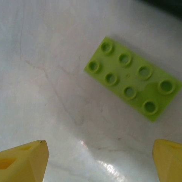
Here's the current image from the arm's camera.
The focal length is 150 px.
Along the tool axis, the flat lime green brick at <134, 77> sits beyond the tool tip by 2.6 cm.
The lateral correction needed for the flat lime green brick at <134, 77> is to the right.
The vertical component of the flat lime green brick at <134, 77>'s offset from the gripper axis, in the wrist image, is 3.7 cm up.
